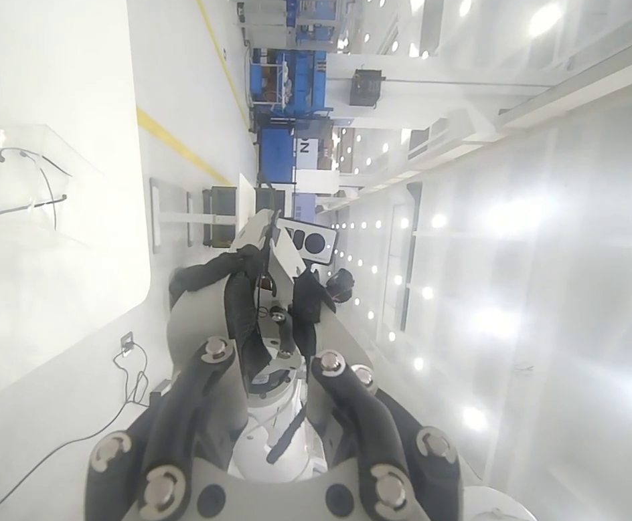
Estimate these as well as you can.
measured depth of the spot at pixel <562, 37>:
4.59 m.
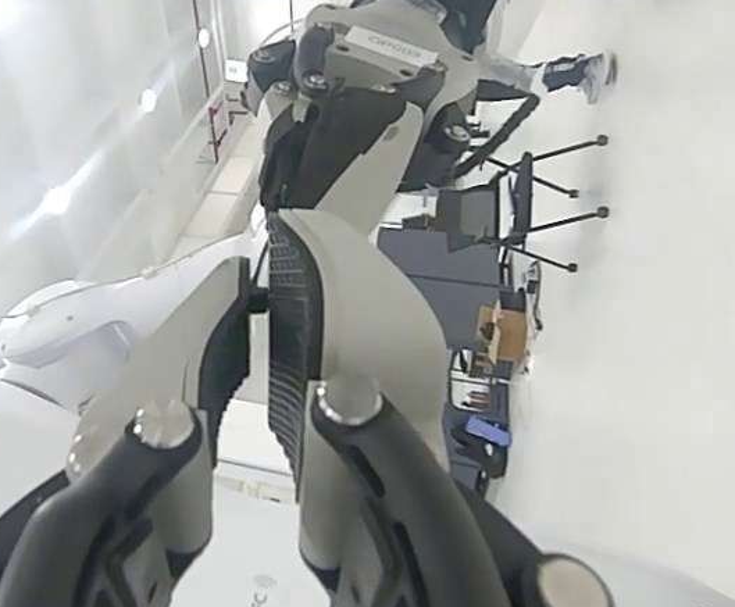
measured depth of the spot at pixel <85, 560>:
0.07 m.
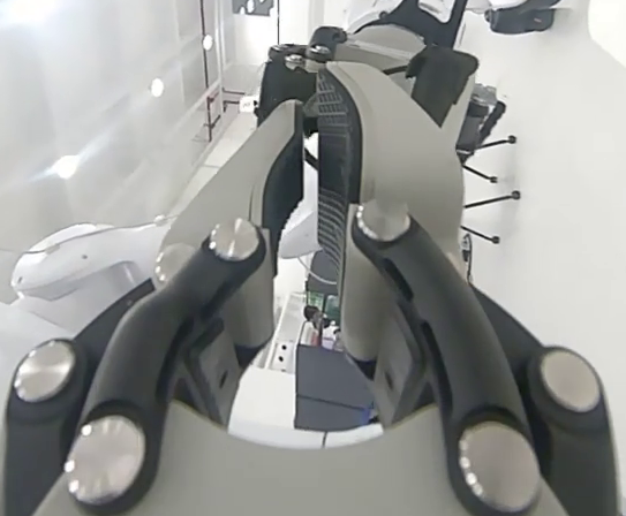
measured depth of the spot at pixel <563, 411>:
0.08 m.
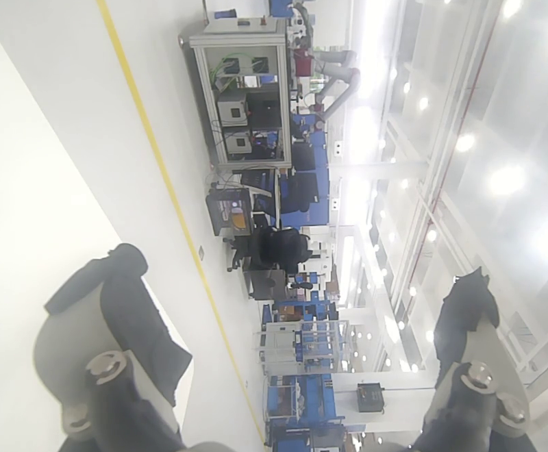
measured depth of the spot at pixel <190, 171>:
2.94 m.
